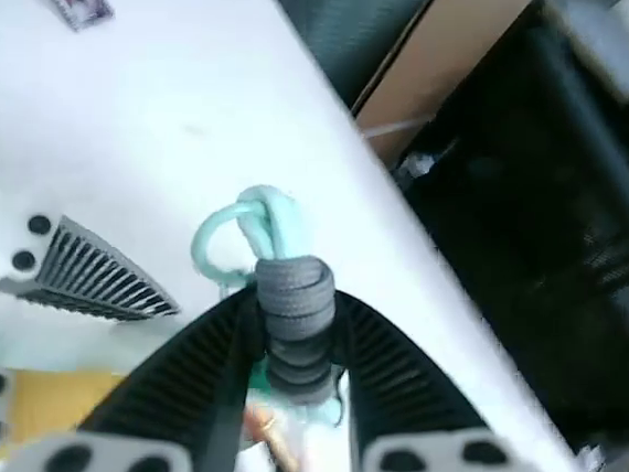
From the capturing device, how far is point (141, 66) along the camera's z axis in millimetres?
441

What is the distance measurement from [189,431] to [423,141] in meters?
1.45

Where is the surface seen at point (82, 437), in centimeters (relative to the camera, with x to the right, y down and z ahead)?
(-3.7, 3.2, 8.0)

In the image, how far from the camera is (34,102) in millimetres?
375

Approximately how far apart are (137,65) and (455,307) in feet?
1.23

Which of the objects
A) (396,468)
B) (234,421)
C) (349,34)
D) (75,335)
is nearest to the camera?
(396,468)

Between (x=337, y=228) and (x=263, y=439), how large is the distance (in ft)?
0.66

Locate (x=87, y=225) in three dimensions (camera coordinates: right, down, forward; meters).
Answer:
(-0.159, -0.007, 0.352)

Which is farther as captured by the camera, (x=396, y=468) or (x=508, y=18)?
(x=508, y=18)

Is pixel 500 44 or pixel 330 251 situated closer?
pixel 330 251

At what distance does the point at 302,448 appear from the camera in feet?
1.16

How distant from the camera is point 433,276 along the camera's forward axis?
0.50 meters

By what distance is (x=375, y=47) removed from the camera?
1.07 metres

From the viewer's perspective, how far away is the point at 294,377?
127 mm

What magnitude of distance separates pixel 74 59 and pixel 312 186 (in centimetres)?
22.9

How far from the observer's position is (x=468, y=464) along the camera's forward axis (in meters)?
0.08

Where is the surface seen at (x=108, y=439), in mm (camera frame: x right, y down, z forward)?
(-32, 32, 79)

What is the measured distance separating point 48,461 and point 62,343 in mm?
264

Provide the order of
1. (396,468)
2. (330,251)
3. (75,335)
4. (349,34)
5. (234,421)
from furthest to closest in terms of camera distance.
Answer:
(349,34), (330,251), (75,335), (234,421), (396,468)

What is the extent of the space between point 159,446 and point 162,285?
29.3cm

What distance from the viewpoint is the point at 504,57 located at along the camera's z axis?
1243mm

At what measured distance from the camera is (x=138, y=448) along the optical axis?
0.252 feet

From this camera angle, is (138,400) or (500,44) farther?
(500,44)
